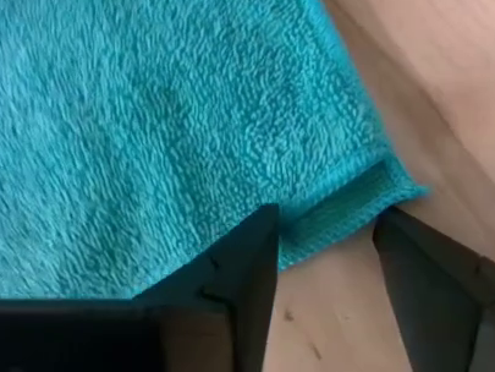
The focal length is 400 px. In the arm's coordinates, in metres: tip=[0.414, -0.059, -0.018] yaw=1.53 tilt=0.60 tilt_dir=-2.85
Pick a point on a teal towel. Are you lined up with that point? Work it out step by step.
Teal towel: pixel (139, 102)
Spot straight below the gripper: (338, 224)
Offset right in the picture ≈ -0.053 m
Offset up in the picture ≈ 0.034 m
Picture right, in the arm's axes = (cos(yaw), sin(yaw)) = (cos(1.53), sin(1.53)) = (0.041, 0.999)
Picture up, in the arm's axes = (-sin(yaw), cos(yaw)) = (-0.999, 0.041)
Move = offset right · picture right + offset up · picture up = -0.053 · (0.041, 0.999) + 0.034 · (-0.999, 0.041) = (-0.036, -0.052) m
Goal = tip + move = (0.414, -0.059) + (-0.036, -0.052) = (0.378, -0.111) m
Distance to move = √((-0.036)² + (-0.052)²) = 0.063 m
Lined up (within 0.02 m)? 0.063 ≥ 0.02, so no
